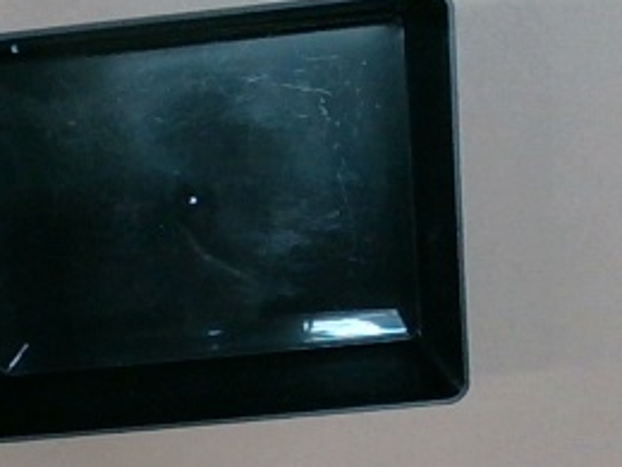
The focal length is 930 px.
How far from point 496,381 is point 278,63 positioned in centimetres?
27.3

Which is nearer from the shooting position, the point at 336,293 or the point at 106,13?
the point at 106,13

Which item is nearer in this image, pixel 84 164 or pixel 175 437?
pixel 84 164

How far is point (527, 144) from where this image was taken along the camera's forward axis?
2.119ft

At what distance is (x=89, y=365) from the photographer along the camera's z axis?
0.655 m

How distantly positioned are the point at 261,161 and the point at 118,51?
0.121 metres

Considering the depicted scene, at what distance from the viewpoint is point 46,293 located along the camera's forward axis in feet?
2.114

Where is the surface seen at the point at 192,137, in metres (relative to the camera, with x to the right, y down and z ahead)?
(-0.082, -0.065, 0.631)

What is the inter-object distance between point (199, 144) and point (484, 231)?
0.670 ft

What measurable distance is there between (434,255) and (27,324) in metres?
0.289

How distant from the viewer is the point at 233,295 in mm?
653

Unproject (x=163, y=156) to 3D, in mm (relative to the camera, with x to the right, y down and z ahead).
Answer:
(-102, -52, 632)

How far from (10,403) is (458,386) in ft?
0.959

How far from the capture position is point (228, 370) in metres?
0.637

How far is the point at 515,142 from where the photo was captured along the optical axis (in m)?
0.645

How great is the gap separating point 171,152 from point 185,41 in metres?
0.075

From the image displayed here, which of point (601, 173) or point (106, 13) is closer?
point (106, 13)

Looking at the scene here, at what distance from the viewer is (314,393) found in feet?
1.917

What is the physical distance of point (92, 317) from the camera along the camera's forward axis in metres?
0.650

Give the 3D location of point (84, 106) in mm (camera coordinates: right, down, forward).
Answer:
(-154, -86, 622)

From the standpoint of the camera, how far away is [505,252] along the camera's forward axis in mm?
659
